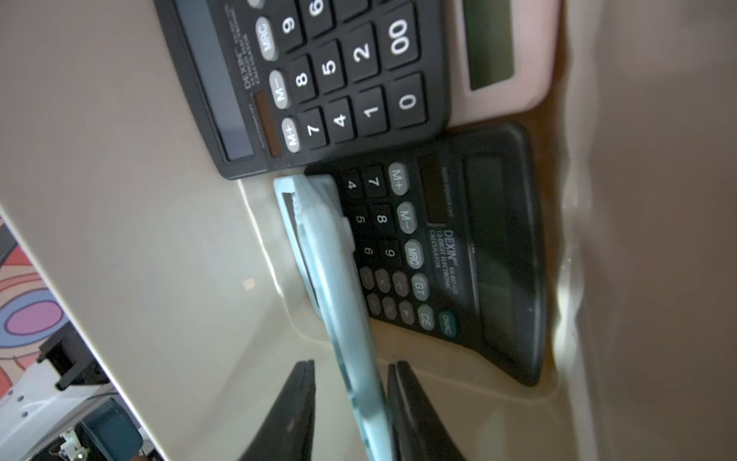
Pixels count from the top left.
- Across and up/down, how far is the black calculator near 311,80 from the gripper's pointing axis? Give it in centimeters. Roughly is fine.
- The sideways and vertical offset from the gripper's axis to the black calculator near 311,80 is 2 centimeters left and 9 centimeters up.
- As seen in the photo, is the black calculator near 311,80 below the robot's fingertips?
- No.
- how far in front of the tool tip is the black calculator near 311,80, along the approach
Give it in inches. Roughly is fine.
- The black calculator near 311,80 is 3 inches ahead.
